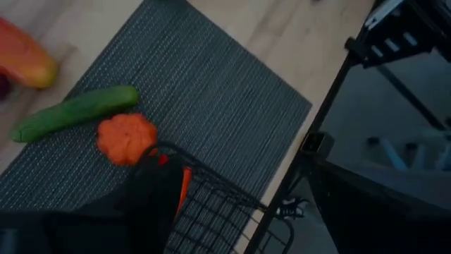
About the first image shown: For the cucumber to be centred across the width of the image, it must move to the right.
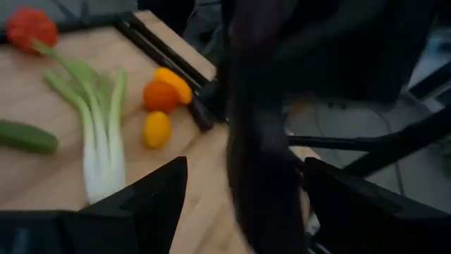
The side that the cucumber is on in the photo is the left.
